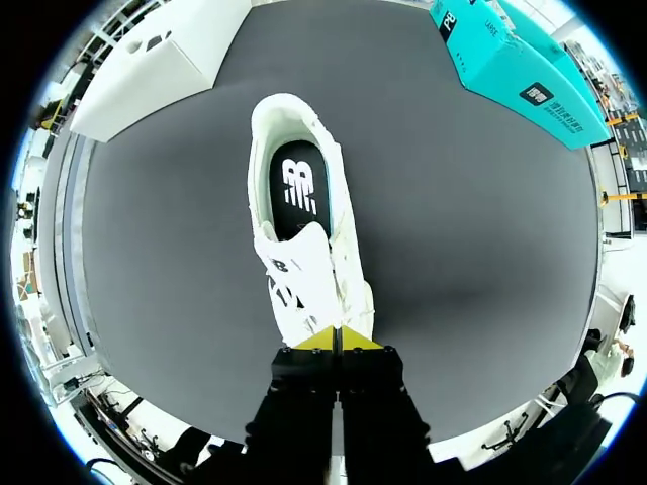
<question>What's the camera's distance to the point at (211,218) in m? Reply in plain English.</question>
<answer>It's roughly 0.238 m from the lens.</answer>
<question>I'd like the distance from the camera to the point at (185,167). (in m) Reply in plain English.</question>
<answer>Maybe 0.232 m.</answer>
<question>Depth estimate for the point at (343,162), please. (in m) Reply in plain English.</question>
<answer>Roughly 0.238 m.</answer>
